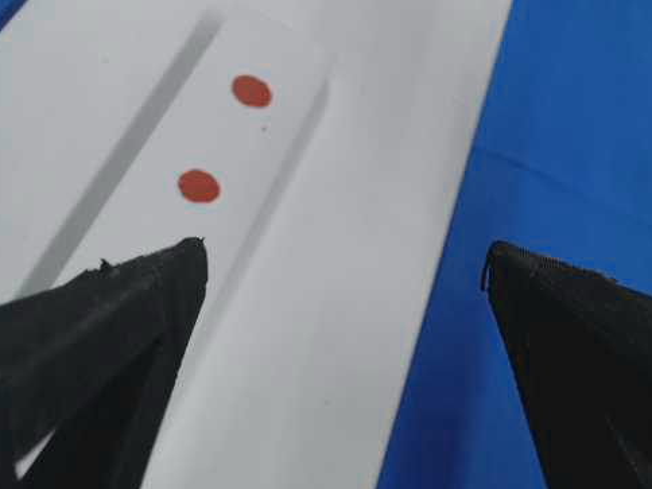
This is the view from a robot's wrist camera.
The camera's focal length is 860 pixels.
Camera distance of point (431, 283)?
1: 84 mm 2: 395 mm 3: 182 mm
2
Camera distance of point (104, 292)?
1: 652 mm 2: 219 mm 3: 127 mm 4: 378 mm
3
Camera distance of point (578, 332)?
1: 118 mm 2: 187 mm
1
